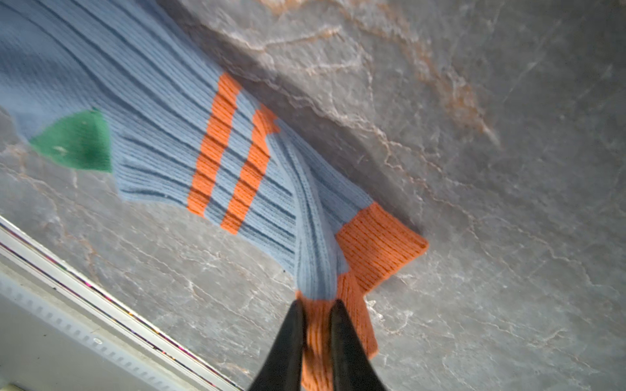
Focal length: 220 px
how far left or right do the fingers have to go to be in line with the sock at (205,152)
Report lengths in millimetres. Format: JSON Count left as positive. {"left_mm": 54}
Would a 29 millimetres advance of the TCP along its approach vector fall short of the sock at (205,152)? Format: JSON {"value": true}
